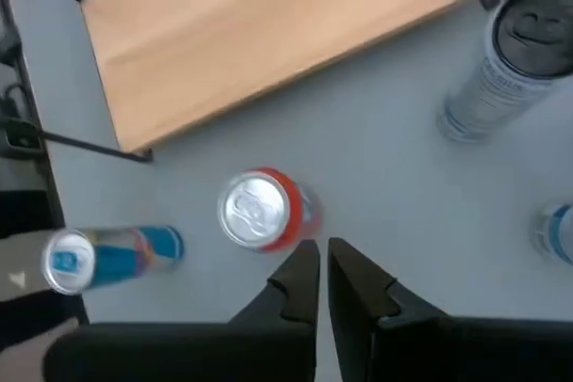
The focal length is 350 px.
Operator: How far must the end effector travel sideways and vertically to aim directly at the blue can @ (109,254)?
Robot: left by 15.4cm and down by 9.2cm
Operator: The red can @ (259,209) — how far ahead of the fingertips along the approach axis?
Robot: 13.2cm
Operator: Determine the axial distance between the fingertips and the blue can @ (109,254).
Robot: 15.5cm
Operator: So is the red can @ (259,209) left of the fingers, or right of them?
Robot: left
